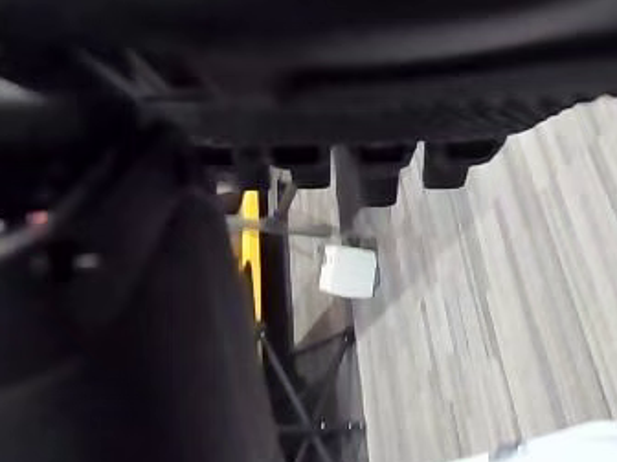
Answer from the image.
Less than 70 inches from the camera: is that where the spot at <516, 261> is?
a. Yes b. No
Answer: a. Yes
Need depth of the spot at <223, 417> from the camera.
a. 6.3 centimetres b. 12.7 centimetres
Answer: a. 6.3 centimetres
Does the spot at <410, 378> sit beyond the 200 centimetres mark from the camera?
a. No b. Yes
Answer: a. No
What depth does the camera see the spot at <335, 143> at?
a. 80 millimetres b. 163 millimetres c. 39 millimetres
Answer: a. 80 millimetres
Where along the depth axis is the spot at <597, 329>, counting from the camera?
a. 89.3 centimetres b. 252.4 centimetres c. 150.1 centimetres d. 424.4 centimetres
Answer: a. 89.3 centimetres
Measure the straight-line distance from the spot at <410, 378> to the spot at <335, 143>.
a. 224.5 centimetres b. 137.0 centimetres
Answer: b. 137.0 centimetres
